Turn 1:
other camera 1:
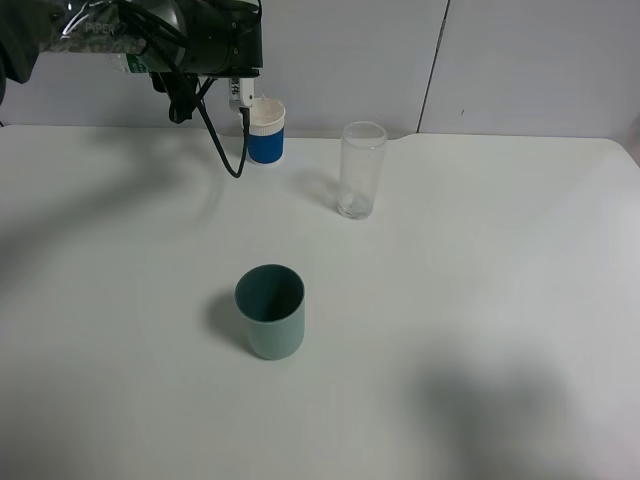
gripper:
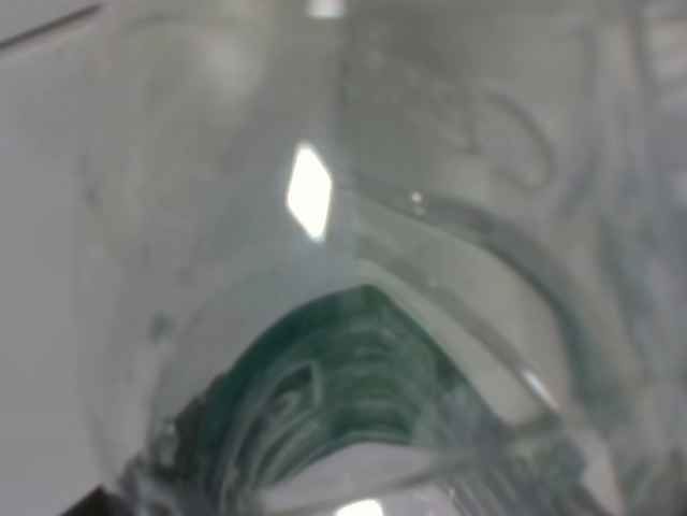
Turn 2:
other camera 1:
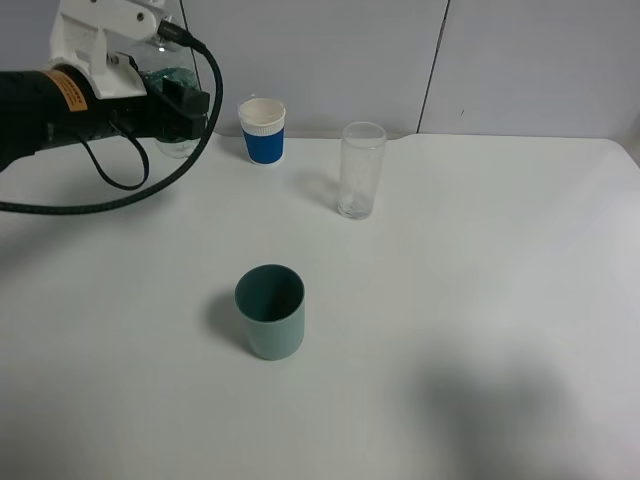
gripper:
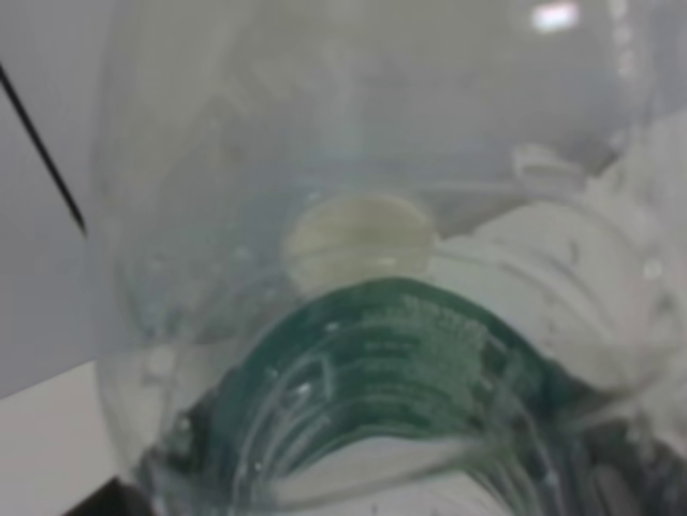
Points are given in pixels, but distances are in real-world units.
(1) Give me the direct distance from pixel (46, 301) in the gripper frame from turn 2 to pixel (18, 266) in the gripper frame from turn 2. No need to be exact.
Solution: 25 mm
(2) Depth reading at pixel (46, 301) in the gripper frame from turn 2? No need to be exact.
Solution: 368 mm
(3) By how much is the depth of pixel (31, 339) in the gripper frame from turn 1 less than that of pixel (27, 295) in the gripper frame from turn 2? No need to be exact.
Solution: 72 mm
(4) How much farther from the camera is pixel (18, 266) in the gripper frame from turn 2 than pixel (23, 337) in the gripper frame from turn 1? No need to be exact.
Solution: 64 mm
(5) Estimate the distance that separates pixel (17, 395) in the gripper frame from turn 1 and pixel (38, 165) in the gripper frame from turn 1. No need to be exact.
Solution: 104 mm
